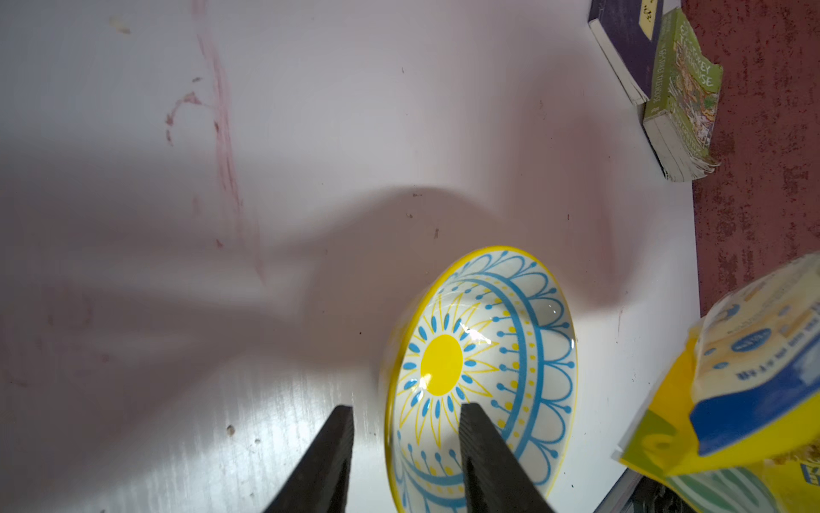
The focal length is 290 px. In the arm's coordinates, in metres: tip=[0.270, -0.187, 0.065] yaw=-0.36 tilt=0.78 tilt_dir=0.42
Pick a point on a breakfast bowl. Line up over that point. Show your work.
Breakfast bowl: at (482, 344)
Spot straight below the gripper: (342, 370)
Error right in the picture ~ 0.080 m
Error up in the picture ~ 0.004 m
Picture right, in the arm's axes = (cos(yaw), sin(yaw)) = (cos(-0.36), sin(-0.36)) = (0.936, -0.352)
Picture up, in the arm's axes = (-sin(yaw), cos(yaw)) = (0.352, 0.936)
Move = error right * picture right + error up * picture up = 0.080 * (0.936, -0.352) + 0.004 * (0.352, 0.936) = (0.076, -0.024) m
New position = tip + move = (0.270, -0.187) + (0.076, -0.024) = (0.346, -0.211) m
Distance to move = sqrt(0.076**2 + (-0.024)**2) = 0.080 m
Lined up before moving (within 0.02 m)? 0.080 >= 0.02, so no
